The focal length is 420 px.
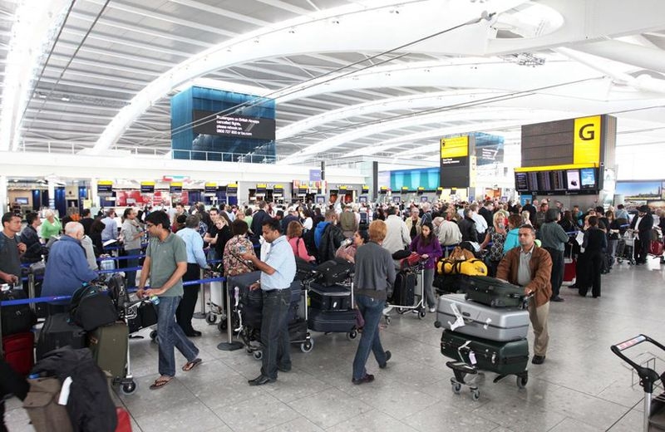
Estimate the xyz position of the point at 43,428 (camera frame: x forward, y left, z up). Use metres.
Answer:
(2.08, 1.42, -1.04)

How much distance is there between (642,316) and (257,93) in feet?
81.4

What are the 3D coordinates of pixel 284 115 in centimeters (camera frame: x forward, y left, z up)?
(3475, 392, 822)

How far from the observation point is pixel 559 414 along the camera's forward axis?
3.53 m

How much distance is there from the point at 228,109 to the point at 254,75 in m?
2.56

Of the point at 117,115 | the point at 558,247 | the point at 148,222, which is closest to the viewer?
the point at 148,222

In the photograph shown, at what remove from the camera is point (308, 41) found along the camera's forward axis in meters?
15.6

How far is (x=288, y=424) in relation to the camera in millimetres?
3387

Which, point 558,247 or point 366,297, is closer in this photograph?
point 366,297

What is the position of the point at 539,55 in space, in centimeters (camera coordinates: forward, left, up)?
(1666, -816, 633)

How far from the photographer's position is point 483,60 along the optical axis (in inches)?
786

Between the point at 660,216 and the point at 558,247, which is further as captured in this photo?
the point at 660,216

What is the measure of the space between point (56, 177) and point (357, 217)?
14.7m

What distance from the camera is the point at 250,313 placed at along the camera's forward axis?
15.0 feet

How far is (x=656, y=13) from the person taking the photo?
8234 mm

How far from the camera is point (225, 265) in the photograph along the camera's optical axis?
524 centimetres

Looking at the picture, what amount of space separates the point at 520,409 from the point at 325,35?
1423 cm

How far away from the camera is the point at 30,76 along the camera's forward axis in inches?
776

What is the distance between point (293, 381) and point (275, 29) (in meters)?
15.2

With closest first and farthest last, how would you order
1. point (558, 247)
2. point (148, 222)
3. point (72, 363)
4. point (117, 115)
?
point (72, 363) < point (148, 222) < point (558, 247) < point (117, 115)

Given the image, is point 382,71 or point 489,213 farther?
point 382,71

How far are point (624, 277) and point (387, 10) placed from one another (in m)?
10.3

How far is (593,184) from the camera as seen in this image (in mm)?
13352
